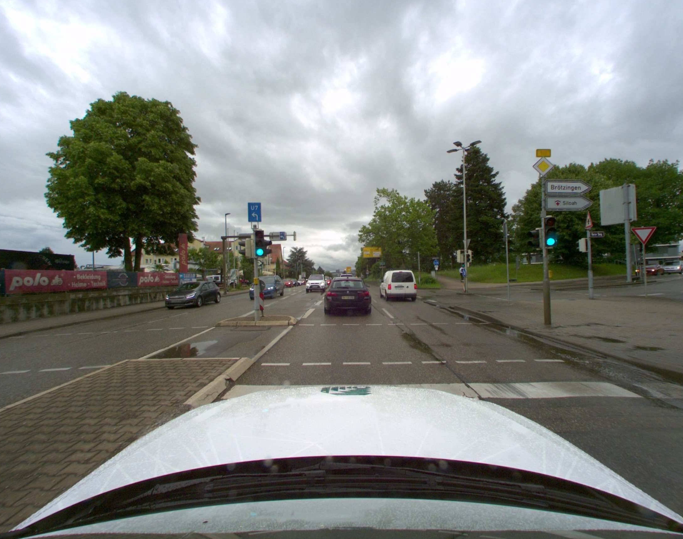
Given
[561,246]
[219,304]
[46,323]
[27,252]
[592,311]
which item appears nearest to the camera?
[592,311]

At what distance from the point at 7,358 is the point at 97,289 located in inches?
448

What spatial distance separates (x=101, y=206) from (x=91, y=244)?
13.7 ft

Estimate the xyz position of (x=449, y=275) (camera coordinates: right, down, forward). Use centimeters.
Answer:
(1631, 92, 4597)

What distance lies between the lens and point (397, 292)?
16.8m

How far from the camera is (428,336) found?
24.5 feet

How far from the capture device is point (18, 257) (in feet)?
70.8

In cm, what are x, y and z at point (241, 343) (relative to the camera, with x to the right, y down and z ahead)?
(-227, 166, 687)

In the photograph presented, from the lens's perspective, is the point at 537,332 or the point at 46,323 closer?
the point at 537,332

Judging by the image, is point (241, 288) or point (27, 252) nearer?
point (27, 252)

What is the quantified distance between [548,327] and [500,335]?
198cm

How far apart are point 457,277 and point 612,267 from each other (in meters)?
23.9

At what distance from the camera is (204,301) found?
17.7m

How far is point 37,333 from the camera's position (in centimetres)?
1011

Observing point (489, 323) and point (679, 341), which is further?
point (489, 323)

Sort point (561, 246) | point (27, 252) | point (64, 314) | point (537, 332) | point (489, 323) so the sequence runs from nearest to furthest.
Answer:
1. point (537, 332)
2. point (489, 323)
3. point (64, 314)
4. point (27, 252)
5. point (561, 246)

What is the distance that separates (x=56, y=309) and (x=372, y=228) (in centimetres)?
3479

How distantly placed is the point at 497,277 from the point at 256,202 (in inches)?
1341

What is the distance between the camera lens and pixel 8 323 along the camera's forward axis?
1138 cm

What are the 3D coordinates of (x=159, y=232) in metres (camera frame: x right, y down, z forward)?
(-15.97, -3.21, 26.64)

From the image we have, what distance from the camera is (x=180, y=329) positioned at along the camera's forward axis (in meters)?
9.10

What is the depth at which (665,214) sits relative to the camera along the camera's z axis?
45.8 meters

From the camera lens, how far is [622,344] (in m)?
5.98
